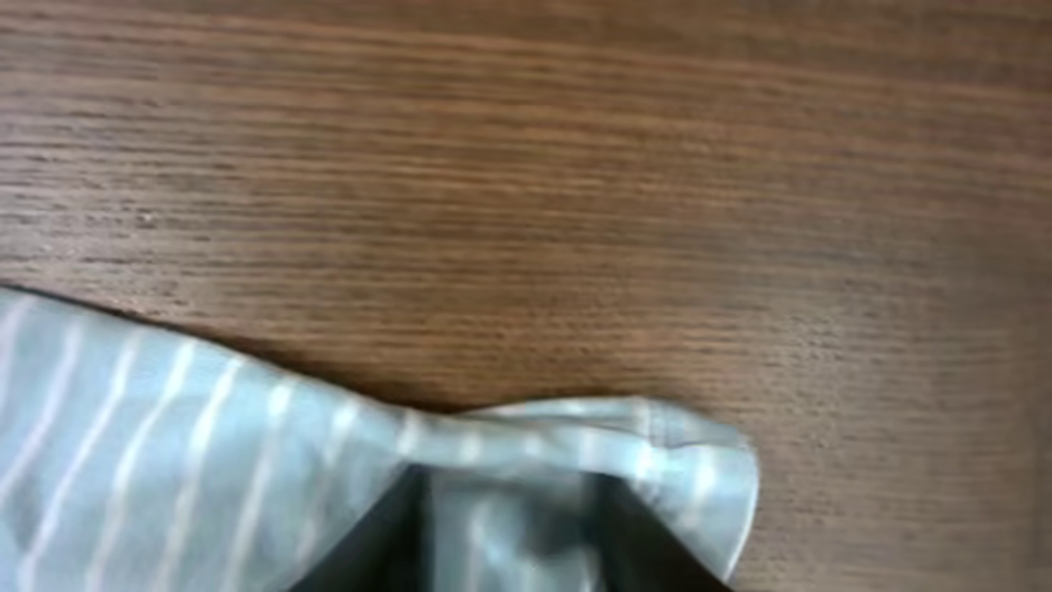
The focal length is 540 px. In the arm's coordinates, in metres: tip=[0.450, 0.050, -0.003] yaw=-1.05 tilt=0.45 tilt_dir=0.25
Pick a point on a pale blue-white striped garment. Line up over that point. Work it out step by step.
Pale blue-white striped garment: pixel (199, 466)
Spot straight below the gripper: (520, 490)
Gap right in the image ~ -0.055 m
Gap up in the image ~ 0.005 m
Image right, in the arm's axes = (cos(yaw), sin(yaw)) = (cos(-1.05), sin(-1.05)) = (0.498, -0.867)
Image up, in the arm's axes = (-sin(yaw), cos(yaw)) = (0.867, 0.498)
Move = gap right * image right + gap up * image up = -0.055 * (0.498, -0.867) + 0.005 * (0.867, 0.498) = (-0.023, 0.050) m
New position = tip + move = (0.450, 0.050) + (-0.023, 0.050) = (0.427, 0.100) m
Distance to move = sqrt((-0.023)**2 + 0.050**2) = 0.055 m
Lined up before moving (within 0.02 m)? 0.055 >= 0.02, so no
